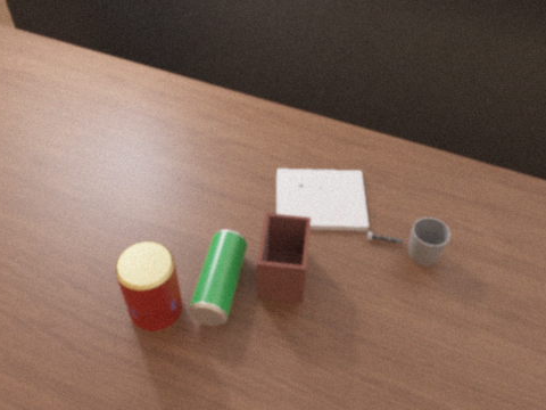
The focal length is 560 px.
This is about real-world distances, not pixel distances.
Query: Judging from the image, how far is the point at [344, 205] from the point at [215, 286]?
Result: 274 millimeters
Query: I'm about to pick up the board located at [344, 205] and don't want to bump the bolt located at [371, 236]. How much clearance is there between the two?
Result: 9 millimeters
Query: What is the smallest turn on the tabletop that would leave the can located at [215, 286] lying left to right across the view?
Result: 79°
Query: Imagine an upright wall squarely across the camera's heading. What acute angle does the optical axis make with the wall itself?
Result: 42°
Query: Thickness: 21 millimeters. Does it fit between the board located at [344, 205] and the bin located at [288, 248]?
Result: yes
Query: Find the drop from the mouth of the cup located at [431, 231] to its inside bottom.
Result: 54 millimeters
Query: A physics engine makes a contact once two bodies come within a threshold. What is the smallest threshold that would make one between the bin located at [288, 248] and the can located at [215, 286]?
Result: 25 millimeters
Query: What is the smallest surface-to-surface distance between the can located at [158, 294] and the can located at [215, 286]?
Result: 15 millimeters
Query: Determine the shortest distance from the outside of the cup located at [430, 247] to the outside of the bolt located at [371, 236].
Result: 11 millimeters
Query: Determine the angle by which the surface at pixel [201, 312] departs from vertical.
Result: 2°
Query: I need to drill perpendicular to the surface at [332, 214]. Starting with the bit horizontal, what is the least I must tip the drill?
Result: 90°
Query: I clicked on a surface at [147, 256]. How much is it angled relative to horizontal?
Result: 0°
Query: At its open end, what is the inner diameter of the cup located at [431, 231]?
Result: 51 millimeters
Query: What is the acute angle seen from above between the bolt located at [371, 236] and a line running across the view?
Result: 11°
